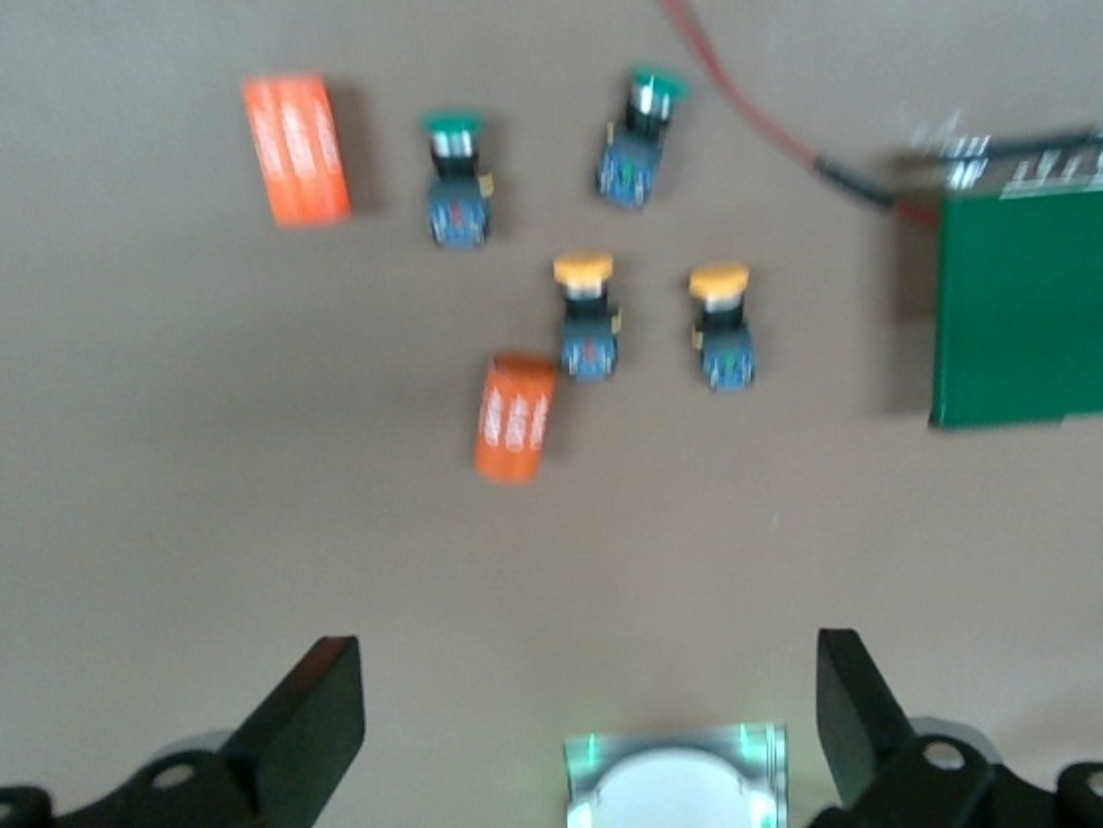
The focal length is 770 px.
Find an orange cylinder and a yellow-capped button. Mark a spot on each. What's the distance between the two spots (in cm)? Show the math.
Orange cylinder: pixel (520, 381), depth ~ 50.8 cm
Yellow-capped button: pixel (713, 281), depth ~ 50.1 cm
Offset in the image plane ~ 14.2 cm
Depth offset = 50.8 - 50.1 = 0.7 cm
Straight-line distance = sqrt(offset in the image plane**2 + depth offset**2) = sqrt(14.2**2 + 0.7**2) = 14.2 cm
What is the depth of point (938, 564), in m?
0.612
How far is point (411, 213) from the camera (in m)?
0.510
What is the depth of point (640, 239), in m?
0.519
